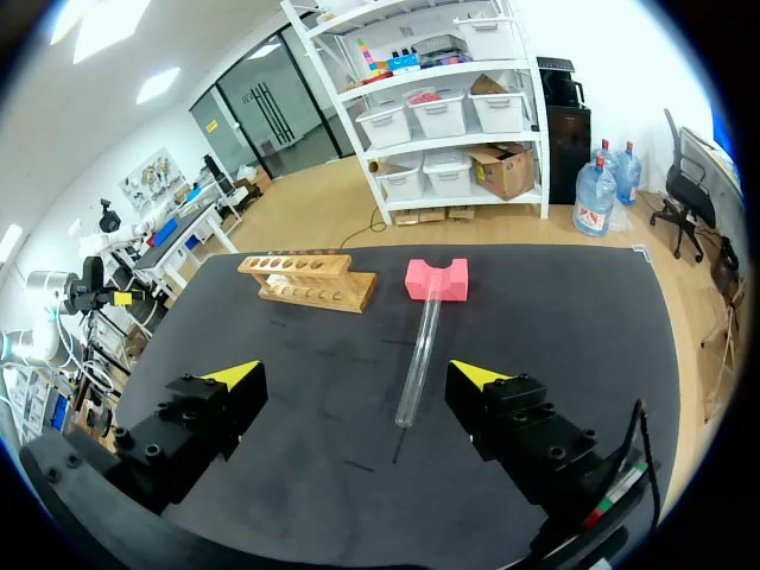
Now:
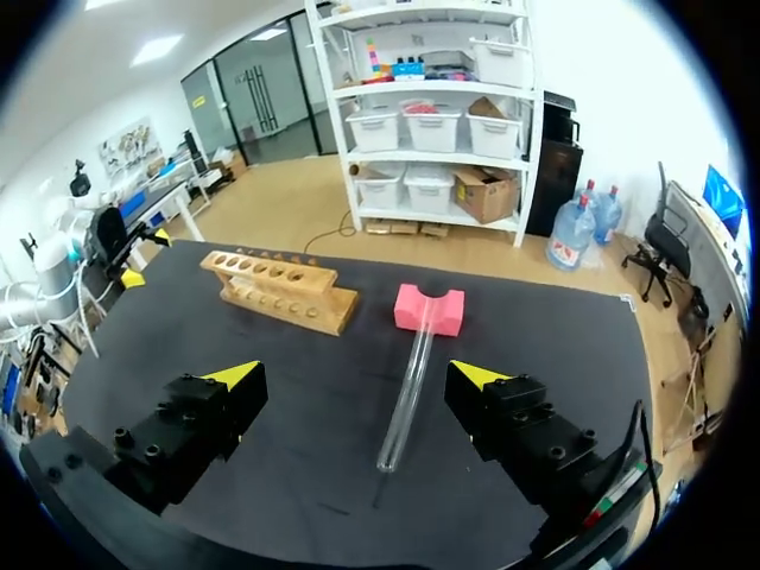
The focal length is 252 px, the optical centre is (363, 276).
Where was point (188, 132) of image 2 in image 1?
[207, 156]
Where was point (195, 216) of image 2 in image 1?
[229, 234]
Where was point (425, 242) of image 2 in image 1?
[454, 226]
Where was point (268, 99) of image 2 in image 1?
[279, 112]
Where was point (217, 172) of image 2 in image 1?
[244, 190]
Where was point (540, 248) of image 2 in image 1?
[567, 217]
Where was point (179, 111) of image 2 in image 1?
[194, 138]
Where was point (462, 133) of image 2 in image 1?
[469, 114]
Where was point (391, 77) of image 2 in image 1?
[389, 73]
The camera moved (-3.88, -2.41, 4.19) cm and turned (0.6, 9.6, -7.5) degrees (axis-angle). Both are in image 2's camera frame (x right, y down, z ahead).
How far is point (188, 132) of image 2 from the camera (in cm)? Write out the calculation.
Same point in image 1: (207, 156)
Lens distortion: too large to triangulate
Estimated depth ≈ 270.0 cm
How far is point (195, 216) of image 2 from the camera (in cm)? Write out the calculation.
Same point in image 1: (229, 234)
Lens distortion: too large to triangulate
Estimated depth ≈ 280.1 cm
